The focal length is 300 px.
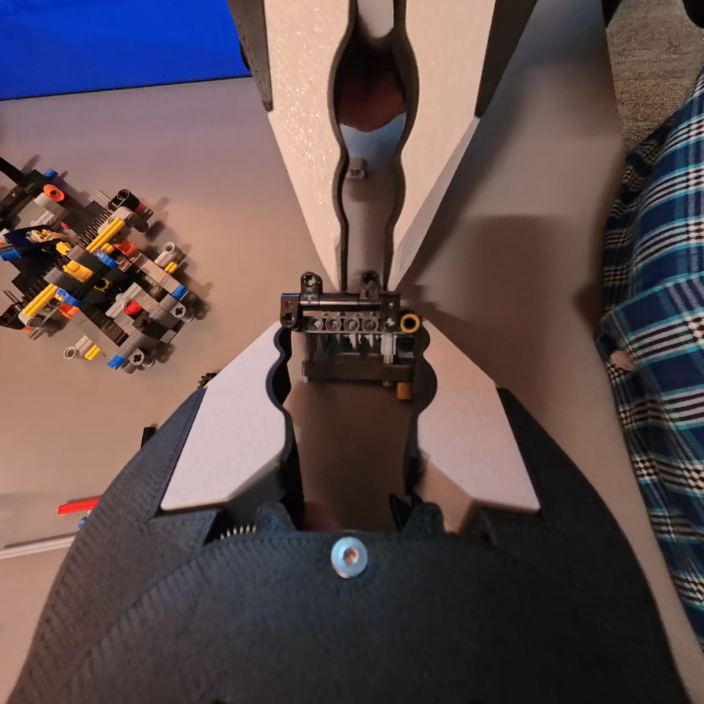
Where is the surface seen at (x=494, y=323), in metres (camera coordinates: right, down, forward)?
(0.073, -0.015, 0.150)

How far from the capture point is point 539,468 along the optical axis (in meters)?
0.07

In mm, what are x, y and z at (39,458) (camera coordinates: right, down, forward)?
(-172, 59, 163)

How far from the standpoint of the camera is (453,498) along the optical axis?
0.06 metres

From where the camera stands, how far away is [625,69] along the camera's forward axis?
1.08 meters

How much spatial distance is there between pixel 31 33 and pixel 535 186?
34.0 centimetres

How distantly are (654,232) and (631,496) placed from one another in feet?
0.35

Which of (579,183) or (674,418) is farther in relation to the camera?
(579,183)

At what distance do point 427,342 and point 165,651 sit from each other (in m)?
0.10

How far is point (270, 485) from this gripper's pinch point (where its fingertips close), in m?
0.10

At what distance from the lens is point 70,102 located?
0.24 metres

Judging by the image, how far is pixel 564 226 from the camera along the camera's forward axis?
0.16 m

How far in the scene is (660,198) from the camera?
0.327ft

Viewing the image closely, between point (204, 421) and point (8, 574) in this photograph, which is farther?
point (8, 574)

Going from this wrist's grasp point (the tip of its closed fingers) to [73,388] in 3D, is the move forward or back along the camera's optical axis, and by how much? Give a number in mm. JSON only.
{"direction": "forward", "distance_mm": 20}

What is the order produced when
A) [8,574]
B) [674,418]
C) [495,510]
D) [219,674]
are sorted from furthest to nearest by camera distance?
[8,574] > [674,418] > [495,510] > [219,674]

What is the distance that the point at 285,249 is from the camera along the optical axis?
177mm

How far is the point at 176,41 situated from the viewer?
19.7cm

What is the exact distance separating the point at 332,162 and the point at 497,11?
5.9 cm

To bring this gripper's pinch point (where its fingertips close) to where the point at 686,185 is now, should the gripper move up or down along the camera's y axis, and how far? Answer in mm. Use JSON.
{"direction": "up", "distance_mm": 38}

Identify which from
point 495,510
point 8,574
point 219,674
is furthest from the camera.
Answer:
point 8,574

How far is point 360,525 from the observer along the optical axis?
0.443ft

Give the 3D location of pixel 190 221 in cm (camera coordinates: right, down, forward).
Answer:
(-10.5, -8.5, 19.1)

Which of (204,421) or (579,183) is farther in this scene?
(579,183)

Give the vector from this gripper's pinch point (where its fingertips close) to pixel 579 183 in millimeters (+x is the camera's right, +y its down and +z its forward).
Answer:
(126, -78, 12)

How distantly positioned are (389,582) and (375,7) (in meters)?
0.16

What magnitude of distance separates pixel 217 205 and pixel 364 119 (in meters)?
0.11
